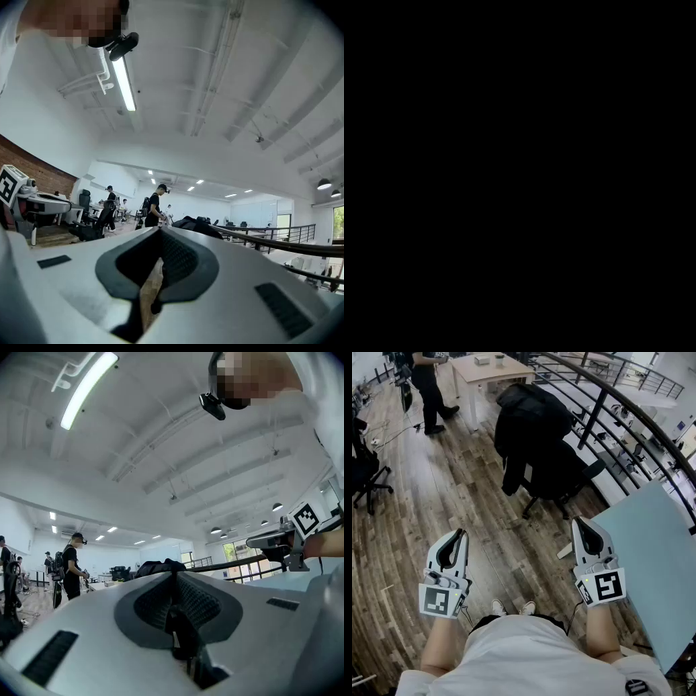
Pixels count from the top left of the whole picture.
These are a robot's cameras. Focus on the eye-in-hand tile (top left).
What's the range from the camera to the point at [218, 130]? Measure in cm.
Somewhere near 280.4cm.
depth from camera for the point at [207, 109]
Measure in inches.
Close to 80.5in.
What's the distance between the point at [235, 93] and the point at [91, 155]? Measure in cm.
I'd say 402.7cm.
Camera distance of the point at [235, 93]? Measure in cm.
About 166.7cm.
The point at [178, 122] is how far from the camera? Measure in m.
The depth is 2.695m.
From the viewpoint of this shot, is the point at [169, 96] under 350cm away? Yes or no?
yes
